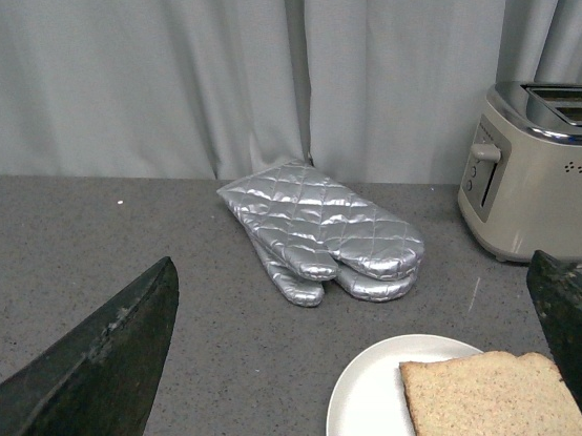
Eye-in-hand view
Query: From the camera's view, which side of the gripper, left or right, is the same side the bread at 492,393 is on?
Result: right
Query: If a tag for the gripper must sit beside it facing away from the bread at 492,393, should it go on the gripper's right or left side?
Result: left
